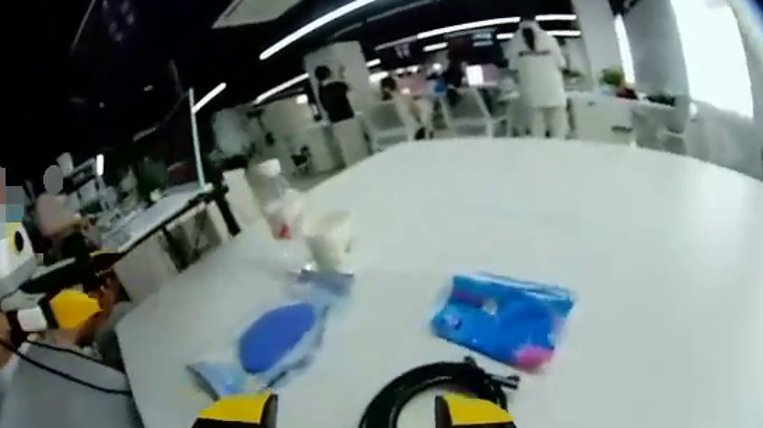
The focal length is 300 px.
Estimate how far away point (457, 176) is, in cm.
64.7
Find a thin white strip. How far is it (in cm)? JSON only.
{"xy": [339, 11], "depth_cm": 326.9}
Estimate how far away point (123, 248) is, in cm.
47.9
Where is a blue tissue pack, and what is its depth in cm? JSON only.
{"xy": [507, 319], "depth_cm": 24.7}
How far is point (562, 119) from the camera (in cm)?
196.1
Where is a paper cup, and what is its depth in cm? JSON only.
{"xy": [326, 234], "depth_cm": 36.9}
